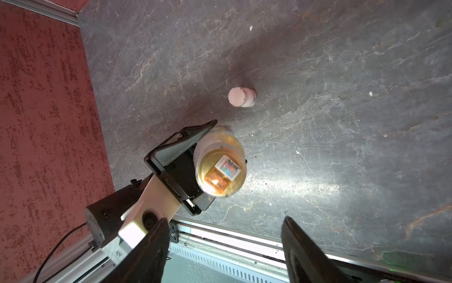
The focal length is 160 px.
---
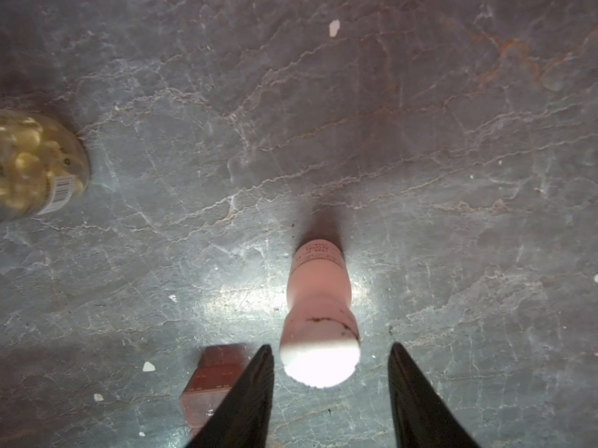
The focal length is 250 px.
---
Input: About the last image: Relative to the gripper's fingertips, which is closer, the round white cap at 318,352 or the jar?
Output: round white cap
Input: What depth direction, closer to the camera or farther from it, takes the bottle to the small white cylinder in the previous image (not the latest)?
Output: farther
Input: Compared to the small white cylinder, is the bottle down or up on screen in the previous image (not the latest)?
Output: down
